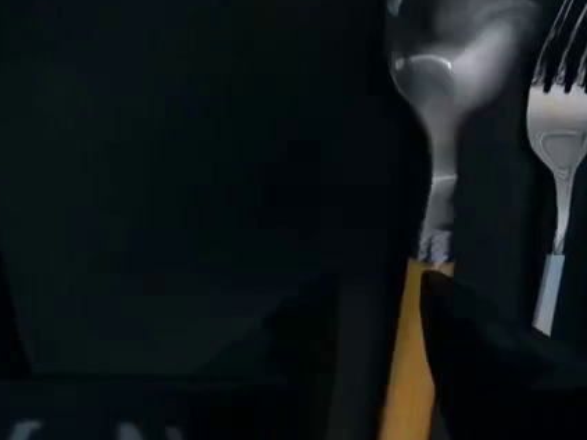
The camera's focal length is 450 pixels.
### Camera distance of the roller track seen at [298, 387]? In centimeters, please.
I can't answer that: there isn't a roller track in the photo.

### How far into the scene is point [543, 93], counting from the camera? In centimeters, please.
11.1 centimetres, roughly.

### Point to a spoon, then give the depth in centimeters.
[444, 58], 10.2 centimetres

